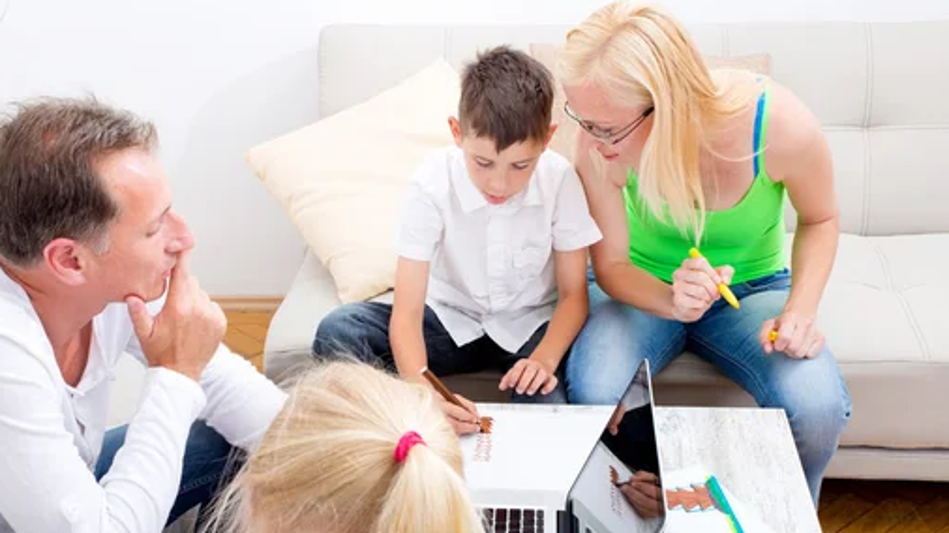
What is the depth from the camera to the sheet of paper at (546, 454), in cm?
148.6
